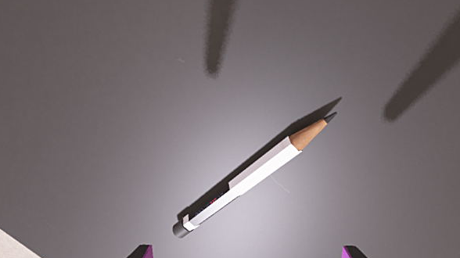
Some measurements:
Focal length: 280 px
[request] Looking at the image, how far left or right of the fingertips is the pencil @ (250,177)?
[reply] 0.002 metres right
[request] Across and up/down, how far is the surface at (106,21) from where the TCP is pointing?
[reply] 0.070 metres left; 0.096 metres up
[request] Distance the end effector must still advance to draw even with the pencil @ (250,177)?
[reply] 0.041 metres
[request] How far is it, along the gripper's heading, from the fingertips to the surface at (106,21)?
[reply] 0.047 metres
